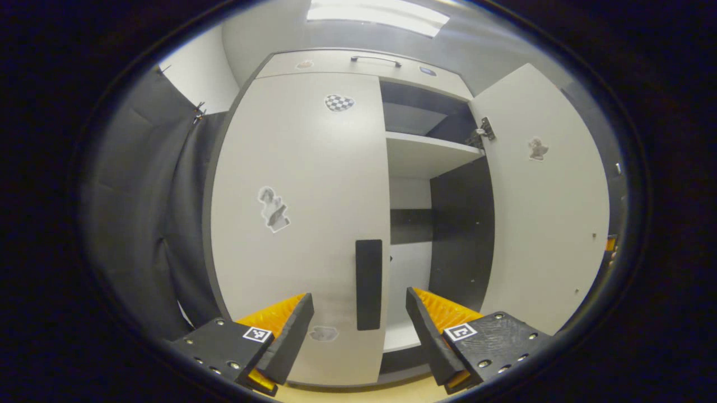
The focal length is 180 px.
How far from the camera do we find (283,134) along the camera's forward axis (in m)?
0.23

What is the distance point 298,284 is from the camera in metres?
0.22

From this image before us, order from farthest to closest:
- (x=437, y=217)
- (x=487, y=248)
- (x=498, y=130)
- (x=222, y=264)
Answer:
1. (x=437, y=217)
2. (x=487, y=248)
3. (x=498, y=130)
4. (x=222, y=264)

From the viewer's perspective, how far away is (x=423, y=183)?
561 mm

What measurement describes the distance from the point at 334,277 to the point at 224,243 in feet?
0.55

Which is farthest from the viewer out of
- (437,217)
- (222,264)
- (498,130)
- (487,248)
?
(437,217)

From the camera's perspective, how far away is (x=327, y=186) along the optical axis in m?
0.24

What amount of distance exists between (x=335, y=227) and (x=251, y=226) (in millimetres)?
118

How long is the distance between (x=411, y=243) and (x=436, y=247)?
0.278 ft

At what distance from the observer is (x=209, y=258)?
19.4cm

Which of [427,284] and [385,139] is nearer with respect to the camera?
[385,139]

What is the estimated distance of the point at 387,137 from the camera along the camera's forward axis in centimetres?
27.1

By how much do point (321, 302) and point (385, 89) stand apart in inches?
19.04

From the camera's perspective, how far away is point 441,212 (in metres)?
0.51

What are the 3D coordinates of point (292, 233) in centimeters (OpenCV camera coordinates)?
(-8.4, 4.2, 22.5)

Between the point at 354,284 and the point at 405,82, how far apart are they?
455mm

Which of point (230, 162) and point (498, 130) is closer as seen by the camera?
point (230, 162)

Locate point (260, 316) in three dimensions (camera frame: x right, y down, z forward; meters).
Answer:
(-0.066, 0.087, 0.087)

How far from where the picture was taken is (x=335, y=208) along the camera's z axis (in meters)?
0.24

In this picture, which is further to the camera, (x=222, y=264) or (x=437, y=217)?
(x=437, y=217)

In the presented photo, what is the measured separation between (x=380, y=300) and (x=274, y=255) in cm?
15.5

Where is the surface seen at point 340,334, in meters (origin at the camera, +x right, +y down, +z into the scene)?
(-0.025, 0.240, 0.221)

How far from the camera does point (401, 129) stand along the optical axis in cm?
51.5
